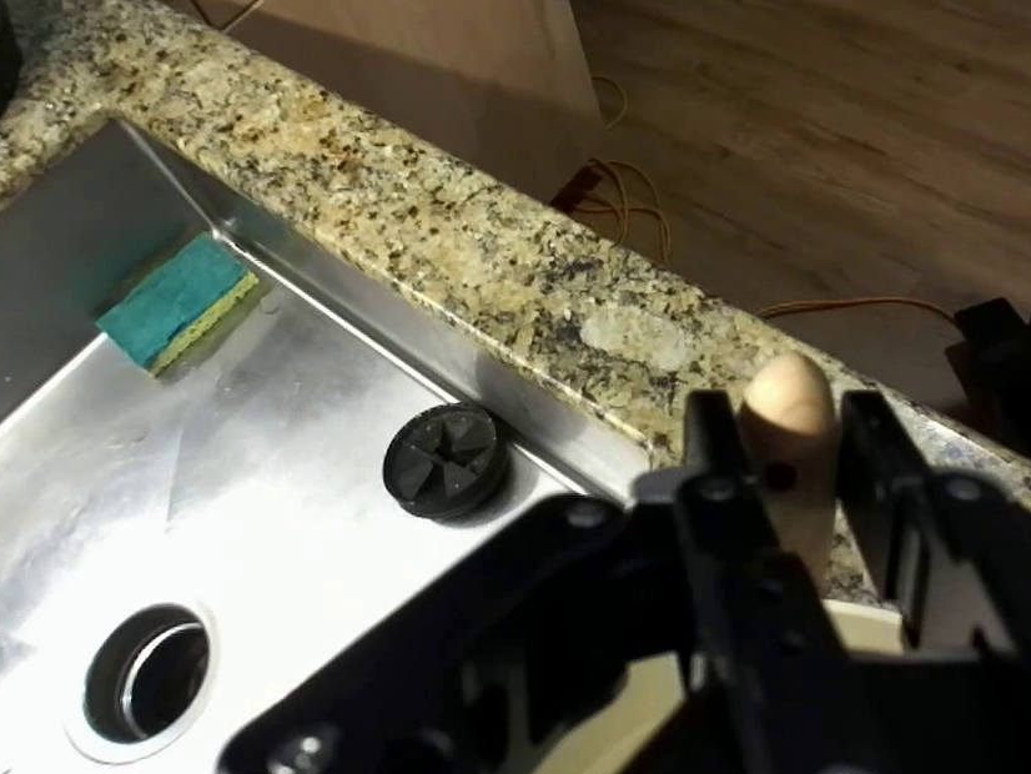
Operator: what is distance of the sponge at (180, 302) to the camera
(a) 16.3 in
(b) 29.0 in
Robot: (b) 29.0 in
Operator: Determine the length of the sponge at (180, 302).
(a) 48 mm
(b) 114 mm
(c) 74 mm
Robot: (b) 114 mm
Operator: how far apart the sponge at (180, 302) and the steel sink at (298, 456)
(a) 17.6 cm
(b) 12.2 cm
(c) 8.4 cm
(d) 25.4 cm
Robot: (a) 17.6 cm
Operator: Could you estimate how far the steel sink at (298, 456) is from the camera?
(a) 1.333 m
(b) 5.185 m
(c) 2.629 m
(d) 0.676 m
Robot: (d) 0.676 m
